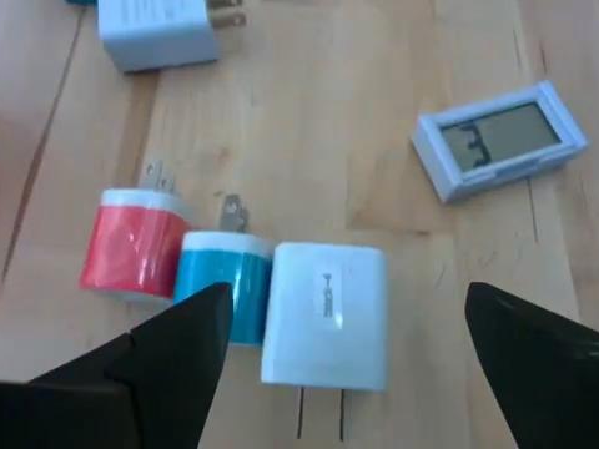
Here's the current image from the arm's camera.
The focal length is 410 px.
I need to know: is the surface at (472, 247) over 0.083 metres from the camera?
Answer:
yes
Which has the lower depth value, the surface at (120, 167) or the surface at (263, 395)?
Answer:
the surface at (263, 395)
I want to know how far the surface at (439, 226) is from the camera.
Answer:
~0.161 metres
